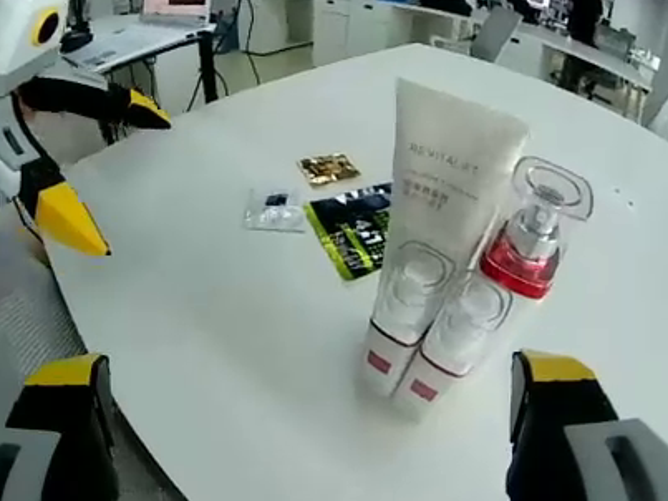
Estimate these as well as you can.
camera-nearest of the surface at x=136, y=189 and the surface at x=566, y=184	The surface at x=566, y=184
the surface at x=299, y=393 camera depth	0.227 m
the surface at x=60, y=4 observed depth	0.124 m
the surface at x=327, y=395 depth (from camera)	0.227 m
